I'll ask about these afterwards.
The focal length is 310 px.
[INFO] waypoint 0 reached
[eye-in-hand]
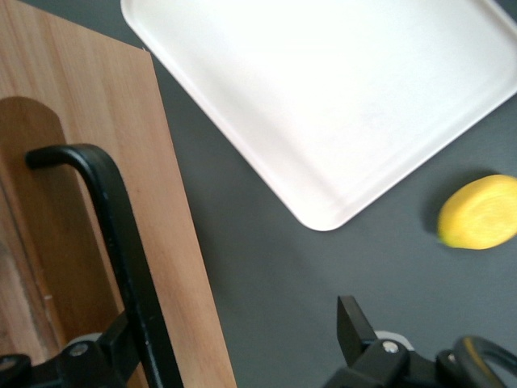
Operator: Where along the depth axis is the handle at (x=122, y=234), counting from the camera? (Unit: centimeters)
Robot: 10.7cm
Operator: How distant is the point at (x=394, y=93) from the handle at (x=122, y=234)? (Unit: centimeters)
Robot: 30.2cm
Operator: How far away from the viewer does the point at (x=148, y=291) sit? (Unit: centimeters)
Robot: 11.6cm
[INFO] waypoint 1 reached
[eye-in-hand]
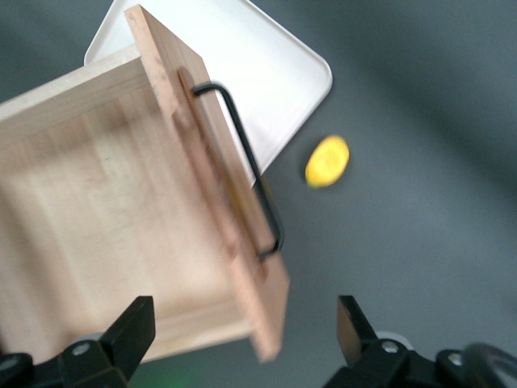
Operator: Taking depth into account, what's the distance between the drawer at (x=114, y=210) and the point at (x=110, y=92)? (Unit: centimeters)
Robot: 13.7cm
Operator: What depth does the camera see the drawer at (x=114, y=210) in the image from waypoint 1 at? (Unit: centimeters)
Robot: 37.4cm
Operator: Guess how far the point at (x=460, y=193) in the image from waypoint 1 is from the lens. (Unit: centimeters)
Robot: 49.6cm
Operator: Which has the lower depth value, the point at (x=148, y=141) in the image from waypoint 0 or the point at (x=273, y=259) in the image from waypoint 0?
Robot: the point at (x=148, y=141) in the image from waypoint 0
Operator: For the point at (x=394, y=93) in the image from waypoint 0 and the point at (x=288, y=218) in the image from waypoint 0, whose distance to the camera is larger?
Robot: the point at (x=288, y=218) in the image from waypoint 0
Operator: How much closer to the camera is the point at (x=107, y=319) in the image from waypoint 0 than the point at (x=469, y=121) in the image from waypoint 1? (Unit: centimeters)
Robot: 32.6cm
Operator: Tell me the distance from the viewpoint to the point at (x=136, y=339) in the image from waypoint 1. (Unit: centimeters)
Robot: 12.2cm
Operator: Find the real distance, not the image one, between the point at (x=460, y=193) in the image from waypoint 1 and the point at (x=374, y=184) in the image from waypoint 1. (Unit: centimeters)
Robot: 13.4cm
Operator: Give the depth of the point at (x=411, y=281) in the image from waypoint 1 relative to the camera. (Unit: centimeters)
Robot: 53.4cm
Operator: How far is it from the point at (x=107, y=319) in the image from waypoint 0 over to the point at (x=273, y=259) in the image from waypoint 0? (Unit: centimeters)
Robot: 26.8cm
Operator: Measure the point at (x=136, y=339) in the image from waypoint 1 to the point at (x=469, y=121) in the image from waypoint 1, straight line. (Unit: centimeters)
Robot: 53.8cm
